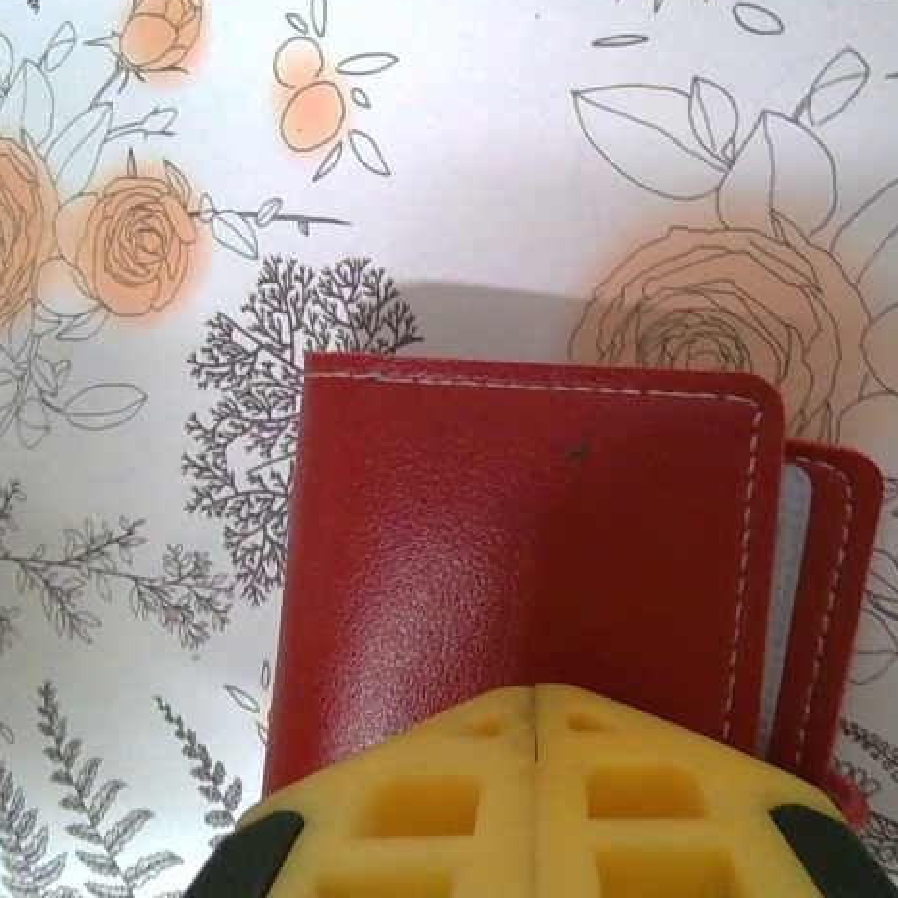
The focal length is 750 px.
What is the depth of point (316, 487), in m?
0.103
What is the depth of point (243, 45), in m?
0.130
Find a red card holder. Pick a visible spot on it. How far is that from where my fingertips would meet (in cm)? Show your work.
Where the fingertips would meet: at (534, 722), depth ≈ 9.3 cm
Red card holder: at (504, 523), depth ≈ 9.6 cm
Forward = object depth − fingertip depth = 9.6 − 9.3 = 0.3 cm
Right of the fingertips ≈ -0.4 cm
Down from the fingertips ≈ -2.4 cm
Total distance = √(forward² + right² + down²) = √(0.3² + (-0.4)² + (-2.4)²) = 2.5 cm
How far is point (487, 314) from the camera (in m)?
0.115
